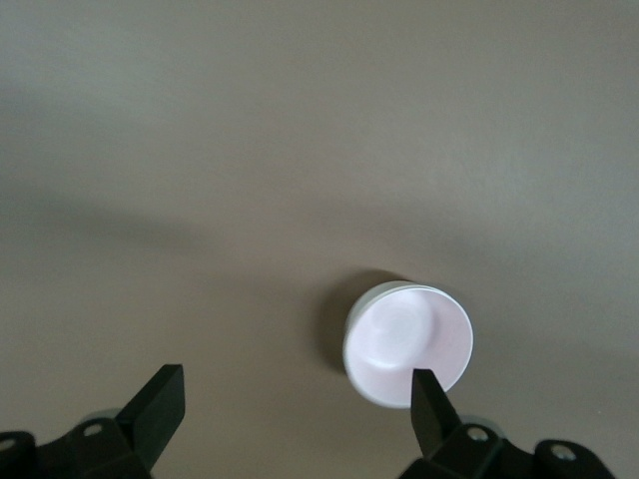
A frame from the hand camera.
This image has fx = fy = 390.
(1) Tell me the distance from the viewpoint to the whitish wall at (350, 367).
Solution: ~356 millimetres
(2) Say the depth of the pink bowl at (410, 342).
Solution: ~384 millimetres
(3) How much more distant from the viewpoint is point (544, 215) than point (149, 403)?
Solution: ~265 millimetres
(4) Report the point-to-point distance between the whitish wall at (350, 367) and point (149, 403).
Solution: ~256 millimetres
